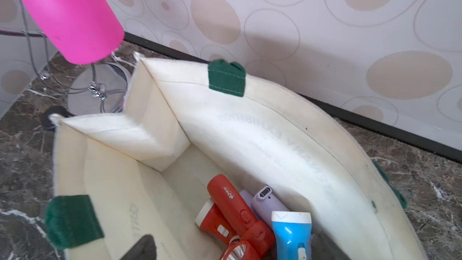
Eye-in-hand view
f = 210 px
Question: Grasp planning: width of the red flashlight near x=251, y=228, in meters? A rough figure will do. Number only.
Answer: 0.03

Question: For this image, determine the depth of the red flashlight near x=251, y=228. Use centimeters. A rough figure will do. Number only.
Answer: 28

